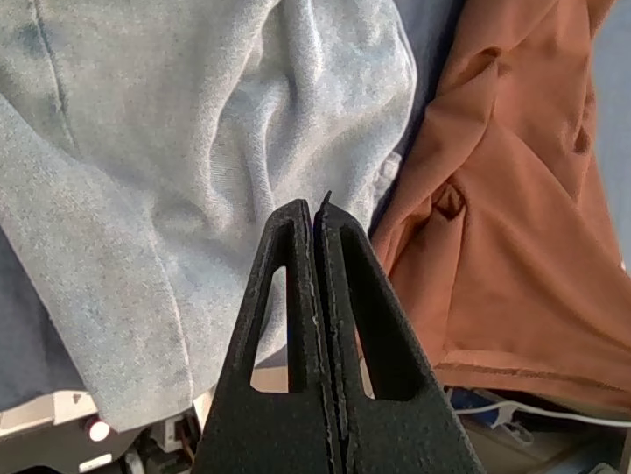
the spot at pixel (x=61, y=70) further from lens than the spot at pixel (x=424, y=230)
No.
If I'm looking through this camera, how far away is the spot at pixel (x=163, y=390), in m?
0.265 meters.
distance camera the spot at pixel (x=470, y=302)
[m]
0.476 meters.
depth check: the spot at pixel (x=89, y=461) beyond the spot at pixel (x=526, y=431)?
No.
